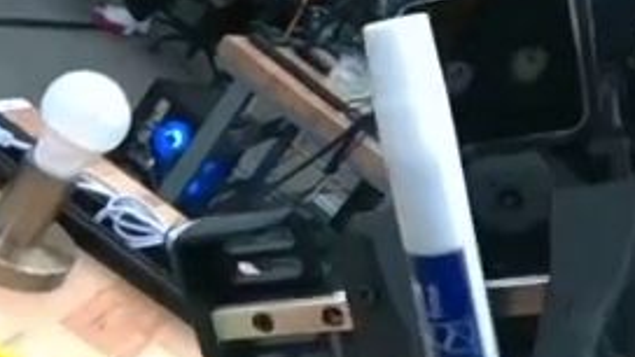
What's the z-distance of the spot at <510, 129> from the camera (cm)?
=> 19
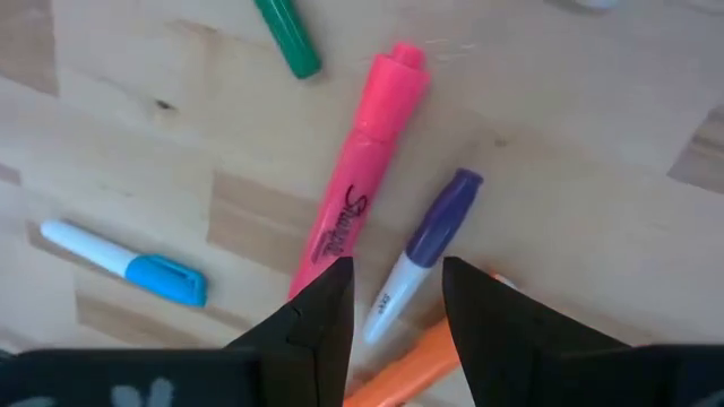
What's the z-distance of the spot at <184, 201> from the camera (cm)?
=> 16
